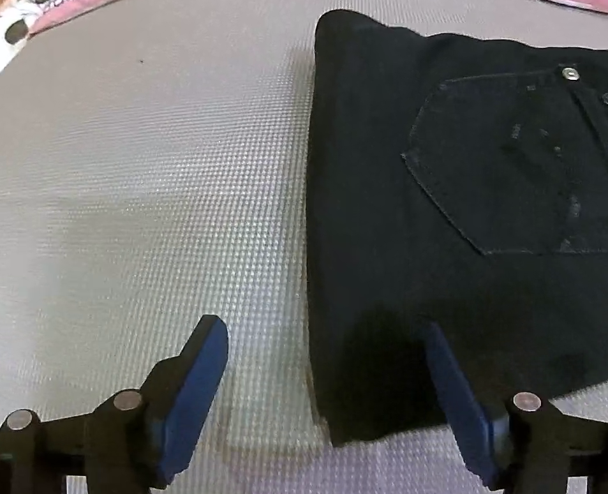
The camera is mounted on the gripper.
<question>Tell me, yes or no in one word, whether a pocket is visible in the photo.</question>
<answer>Yes</answer>
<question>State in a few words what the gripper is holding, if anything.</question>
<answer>Nothing, its jaws are open</answer>
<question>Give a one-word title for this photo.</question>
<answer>Clothing</answer>
<question>Find the depth of the black pants at (502, 203). Answer in centimetres. Number only.</question>
<answer>16.6</answer>
<question>Quick one: depth of the beige mattress at (118, 184), in centimetres? Number only.</question>
<answer>22.4</answer>
